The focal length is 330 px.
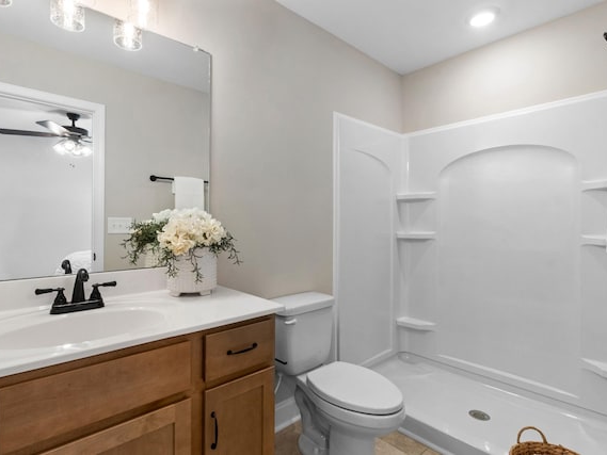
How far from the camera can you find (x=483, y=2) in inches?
78.0

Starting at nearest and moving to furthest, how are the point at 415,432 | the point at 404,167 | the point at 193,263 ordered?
the point at 193,263 → the point at 415,432 → the point at 404,167

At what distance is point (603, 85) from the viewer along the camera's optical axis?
78.3 inches

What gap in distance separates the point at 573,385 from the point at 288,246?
6.35 feet

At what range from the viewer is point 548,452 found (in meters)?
1.51

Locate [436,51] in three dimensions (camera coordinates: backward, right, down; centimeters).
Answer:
(-254, 101, -133)

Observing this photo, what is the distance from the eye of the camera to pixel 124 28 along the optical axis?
140 cm

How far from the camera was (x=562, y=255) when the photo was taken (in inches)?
83.5

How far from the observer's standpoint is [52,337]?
107cm

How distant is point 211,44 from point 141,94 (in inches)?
18.4

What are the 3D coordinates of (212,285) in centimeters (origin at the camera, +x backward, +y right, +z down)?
(-144, -40, 25)

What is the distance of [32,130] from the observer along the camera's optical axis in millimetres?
1215

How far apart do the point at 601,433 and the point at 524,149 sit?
1724 millimetres

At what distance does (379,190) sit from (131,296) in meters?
1.92

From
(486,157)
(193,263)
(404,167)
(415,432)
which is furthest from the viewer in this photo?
(404,167)

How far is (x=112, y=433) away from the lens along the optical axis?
87 centimetres

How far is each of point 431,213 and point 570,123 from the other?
1.02 m

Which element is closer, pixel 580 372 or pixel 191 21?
pixel 191 21

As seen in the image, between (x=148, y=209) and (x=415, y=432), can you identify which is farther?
(x=415, y=432)

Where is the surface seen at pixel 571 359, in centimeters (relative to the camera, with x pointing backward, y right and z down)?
(-208, 165, 82)

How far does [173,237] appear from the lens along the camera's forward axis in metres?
1.32

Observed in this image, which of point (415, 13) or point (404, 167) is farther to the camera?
point (404, 167)

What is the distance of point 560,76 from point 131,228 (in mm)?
2661
